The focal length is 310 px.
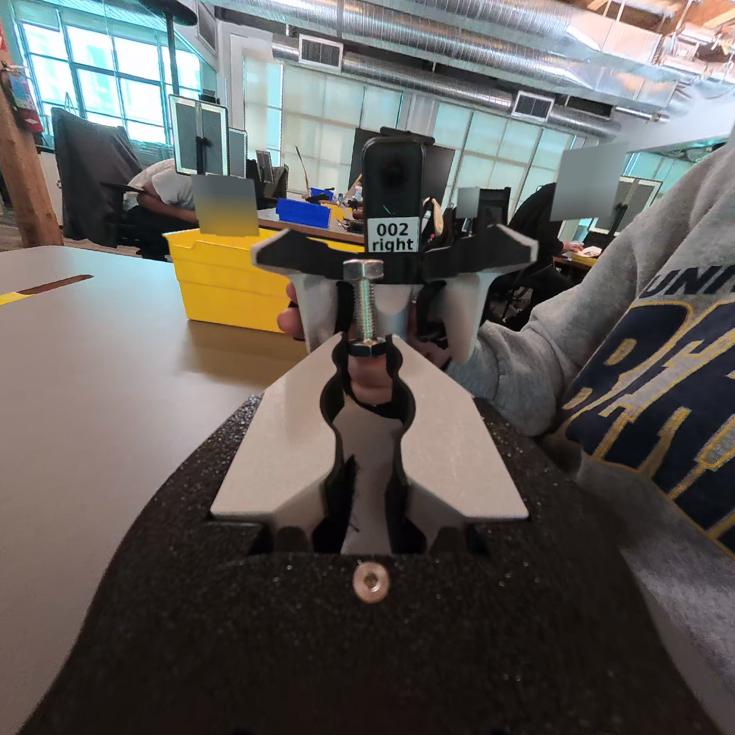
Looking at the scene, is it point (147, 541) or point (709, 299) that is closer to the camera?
point (147, 541)

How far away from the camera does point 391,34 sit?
379.3cm

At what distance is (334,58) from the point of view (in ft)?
15.45

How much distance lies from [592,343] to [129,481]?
15.76 inches

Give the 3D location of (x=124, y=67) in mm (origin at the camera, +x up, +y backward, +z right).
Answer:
(4177, -4289, -3383)

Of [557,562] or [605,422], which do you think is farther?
[605,422]

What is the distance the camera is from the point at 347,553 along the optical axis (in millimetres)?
170

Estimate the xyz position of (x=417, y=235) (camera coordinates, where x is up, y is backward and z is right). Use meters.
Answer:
(0.101, -0.235, 0.038)

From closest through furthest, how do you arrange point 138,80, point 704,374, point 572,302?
1. point 704,374
2. point 572,302
3. point 138,80

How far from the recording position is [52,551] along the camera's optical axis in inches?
5.80

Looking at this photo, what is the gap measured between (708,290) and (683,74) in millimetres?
5782

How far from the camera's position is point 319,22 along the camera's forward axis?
12.404 feet

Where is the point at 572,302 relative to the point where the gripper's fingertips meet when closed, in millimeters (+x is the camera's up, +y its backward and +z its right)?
(53, -171, 215)

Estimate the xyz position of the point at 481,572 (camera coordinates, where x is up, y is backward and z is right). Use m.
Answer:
(-0.034, -0.051, 0.019)

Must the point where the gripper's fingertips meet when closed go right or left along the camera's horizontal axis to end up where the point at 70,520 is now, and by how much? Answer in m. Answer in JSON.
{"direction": "left", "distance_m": 0.155}

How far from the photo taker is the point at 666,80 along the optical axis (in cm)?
370.7

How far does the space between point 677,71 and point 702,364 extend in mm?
5778

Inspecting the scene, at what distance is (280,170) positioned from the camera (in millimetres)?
3643

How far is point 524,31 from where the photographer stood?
136.05 inches

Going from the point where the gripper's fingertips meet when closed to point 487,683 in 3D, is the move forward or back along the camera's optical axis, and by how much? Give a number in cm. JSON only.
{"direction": "back", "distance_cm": 11.2}

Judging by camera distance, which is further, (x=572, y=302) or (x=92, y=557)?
(x=572, y=302)

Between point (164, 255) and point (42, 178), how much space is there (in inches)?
69.98

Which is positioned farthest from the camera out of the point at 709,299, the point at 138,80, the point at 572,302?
the point at 138,80

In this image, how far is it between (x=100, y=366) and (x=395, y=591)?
13.55 inches

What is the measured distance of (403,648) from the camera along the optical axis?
43 millimetres

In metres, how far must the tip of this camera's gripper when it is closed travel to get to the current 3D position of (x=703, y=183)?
0.31

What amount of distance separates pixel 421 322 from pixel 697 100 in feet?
21.91
